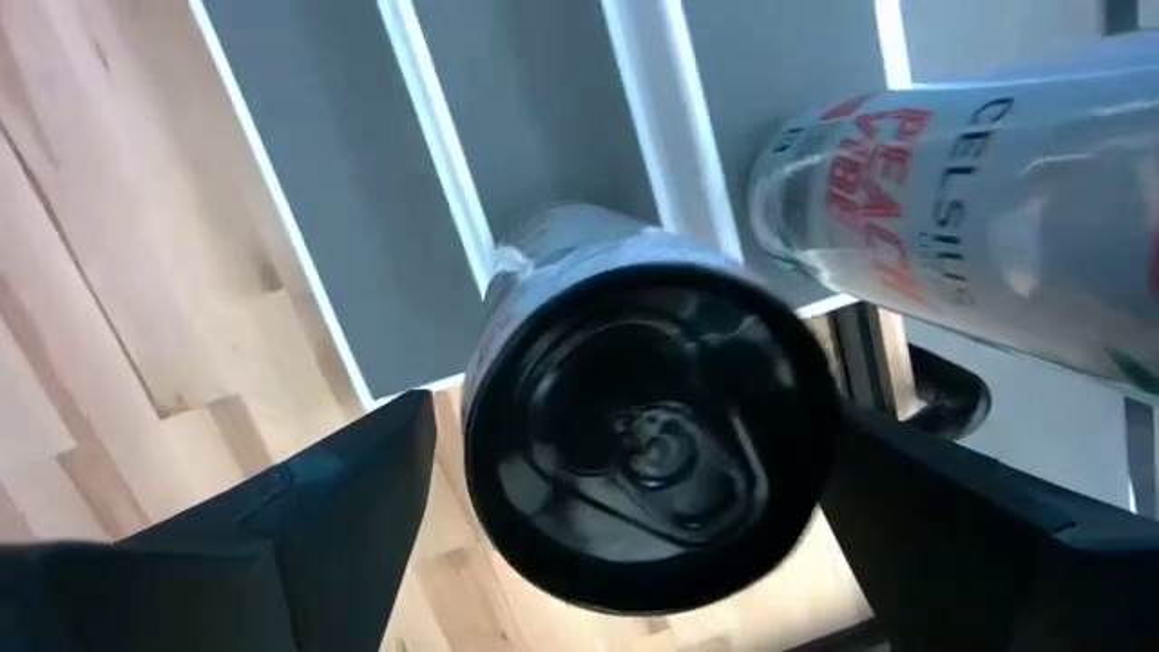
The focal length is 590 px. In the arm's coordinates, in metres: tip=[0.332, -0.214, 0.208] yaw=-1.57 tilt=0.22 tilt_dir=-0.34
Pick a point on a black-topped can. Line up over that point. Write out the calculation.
Black-topped can: pixel (651, 435)
Going straight down, the gripper lands at: (634, 423)
Gap right in the picture ≈ 0.000 m
Gap up in the picture ≈ 0.004 m
Picture right, in the arm's axes = (cos(yaw), sin(yaw)) = (cos(-1.57), sin(-1.57)) = (0.001, -1.000)
Picture up, in the arm's axes = (-sin(yaw), cos(yaw)) = (1.000, 0.001)
Move = gap right * picture right + gap up * picture up = 0.000 * (0.001, -1.000) + 0.004 * (1.000, 0.001) = (0.004, 0.000) m
Goal = tip + move = (0.332, -0.214) + (0.004, 0.000) = (0.336, -0.214) m
Distance to move = sqrt(0.004^2 + 0.000^2) = 0.004 m
Lined up before moving (within 0.02 m)? 0.004 < 0.02, so yes
